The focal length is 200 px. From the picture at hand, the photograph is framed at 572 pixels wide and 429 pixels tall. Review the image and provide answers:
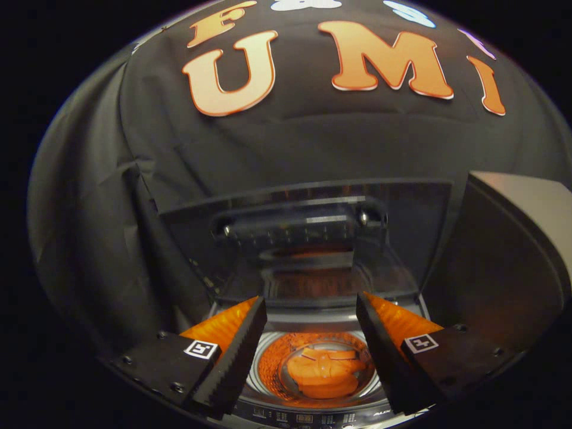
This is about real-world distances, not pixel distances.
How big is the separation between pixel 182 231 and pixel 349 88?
0.527 meters

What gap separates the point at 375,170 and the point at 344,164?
9.3 centimetres

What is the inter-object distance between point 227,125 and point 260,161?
0.172m

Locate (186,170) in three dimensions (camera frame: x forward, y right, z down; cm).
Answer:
(64.5, -37.5, -18.8)

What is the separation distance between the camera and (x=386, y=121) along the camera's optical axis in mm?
426

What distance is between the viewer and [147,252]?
59.3cm

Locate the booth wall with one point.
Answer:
[100,196]

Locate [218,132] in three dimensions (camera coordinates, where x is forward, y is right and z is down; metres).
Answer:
(0.544, -0.219, -0.296)

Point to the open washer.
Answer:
[316,411]

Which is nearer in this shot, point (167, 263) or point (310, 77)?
point (310, 77)

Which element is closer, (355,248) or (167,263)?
(355,248)

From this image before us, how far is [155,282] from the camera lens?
59.8cm

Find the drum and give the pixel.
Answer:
(273,369)

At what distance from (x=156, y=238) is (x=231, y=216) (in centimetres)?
63.5

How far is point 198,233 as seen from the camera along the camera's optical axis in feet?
0.784

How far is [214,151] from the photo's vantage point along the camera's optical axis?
0.584m

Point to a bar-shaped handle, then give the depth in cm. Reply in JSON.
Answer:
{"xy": [298, 223], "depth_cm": 19.3}

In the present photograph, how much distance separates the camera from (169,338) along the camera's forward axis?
6.6 cm

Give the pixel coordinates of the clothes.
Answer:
(322, 374)

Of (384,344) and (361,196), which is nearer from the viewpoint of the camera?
(384,344)

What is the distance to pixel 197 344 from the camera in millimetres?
66

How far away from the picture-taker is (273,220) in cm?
20.1
